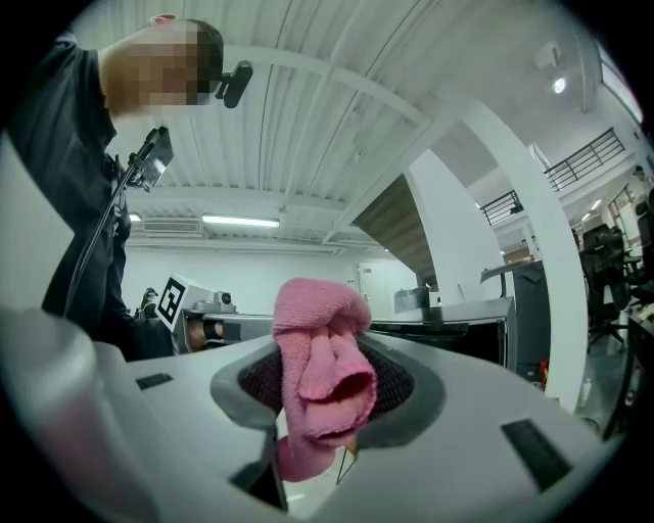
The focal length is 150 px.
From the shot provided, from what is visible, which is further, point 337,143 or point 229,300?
point 337,143

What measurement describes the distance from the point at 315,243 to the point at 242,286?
190.7 cm

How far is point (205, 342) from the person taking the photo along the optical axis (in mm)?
158

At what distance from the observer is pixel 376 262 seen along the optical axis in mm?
4562

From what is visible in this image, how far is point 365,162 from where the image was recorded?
1788 millimetres

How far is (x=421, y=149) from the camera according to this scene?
1.278 m

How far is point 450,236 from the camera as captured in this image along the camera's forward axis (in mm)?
1426

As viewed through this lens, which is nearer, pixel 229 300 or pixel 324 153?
pixel 229 300

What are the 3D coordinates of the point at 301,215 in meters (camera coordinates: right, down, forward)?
(-0.440, -0.831, 2.809)

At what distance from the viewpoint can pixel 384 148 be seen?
1.519 metres

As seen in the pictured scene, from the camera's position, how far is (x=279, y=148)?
149.0cm

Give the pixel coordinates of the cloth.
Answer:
(321,373)

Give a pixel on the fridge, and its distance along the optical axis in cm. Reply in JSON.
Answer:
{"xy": [450, 332], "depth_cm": 25.1}

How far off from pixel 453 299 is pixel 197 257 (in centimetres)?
434.9

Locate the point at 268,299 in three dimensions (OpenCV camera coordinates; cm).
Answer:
(-124.5, 88.5, 318.8)

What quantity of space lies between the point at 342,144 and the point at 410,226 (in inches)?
68.69

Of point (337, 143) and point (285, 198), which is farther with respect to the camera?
point (285, 198)

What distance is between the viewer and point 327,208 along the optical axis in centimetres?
241.9

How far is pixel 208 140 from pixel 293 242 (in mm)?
2520
